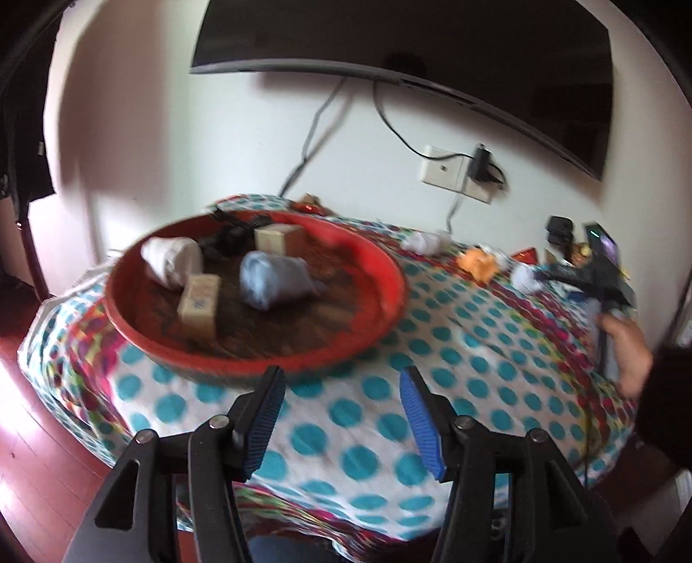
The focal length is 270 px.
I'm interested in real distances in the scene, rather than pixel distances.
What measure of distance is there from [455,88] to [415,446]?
0.526 metres

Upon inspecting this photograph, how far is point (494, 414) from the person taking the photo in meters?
0.187

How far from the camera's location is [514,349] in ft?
0.890

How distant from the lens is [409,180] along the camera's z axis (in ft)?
1.733

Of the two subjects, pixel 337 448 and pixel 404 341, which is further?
pixel 404 341

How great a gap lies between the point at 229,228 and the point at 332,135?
327mm

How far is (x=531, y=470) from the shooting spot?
4.8 centimetres

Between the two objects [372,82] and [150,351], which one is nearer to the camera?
[150,351]

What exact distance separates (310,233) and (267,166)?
249 mm

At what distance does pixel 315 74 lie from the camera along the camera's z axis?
1.327 feet

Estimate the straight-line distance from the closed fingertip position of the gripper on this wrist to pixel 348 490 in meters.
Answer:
0.085

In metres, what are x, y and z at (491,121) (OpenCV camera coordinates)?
(0.338, -0.399, 0.426)

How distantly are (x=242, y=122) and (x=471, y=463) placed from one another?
0.648 metres

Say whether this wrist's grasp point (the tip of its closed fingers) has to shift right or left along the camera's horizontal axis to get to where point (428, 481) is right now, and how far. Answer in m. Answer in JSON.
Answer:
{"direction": "right", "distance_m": 0.058}

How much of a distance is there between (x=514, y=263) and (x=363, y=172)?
426 millimetres

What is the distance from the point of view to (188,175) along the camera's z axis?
1.728 ft

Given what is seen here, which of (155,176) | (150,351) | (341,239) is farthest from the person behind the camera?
(155,176)

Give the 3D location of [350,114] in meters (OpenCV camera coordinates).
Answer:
(0.020, -0.382, 0.455)

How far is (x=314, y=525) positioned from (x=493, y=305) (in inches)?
16.39

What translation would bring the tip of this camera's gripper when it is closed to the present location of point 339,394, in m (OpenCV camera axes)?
(-0.001, 0.036, 0.059)

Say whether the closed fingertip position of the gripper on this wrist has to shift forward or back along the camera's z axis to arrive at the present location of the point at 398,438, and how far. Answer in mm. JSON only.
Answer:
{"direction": "forward", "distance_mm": 33}

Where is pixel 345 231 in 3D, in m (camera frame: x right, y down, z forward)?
(0.006, -0.099, 0.384)

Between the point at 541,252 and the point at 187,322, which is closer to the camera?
the point at 187,322

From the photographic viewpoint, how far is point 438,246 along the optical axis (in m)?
0.453

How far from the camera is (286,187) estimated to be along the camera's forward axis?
54.9 centimetres

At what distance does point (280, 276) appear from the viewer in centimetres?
24.3

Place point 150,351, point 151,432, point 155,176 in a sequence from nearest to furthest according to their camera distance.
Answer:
point 151,432 < point 150,351 < point 155,176
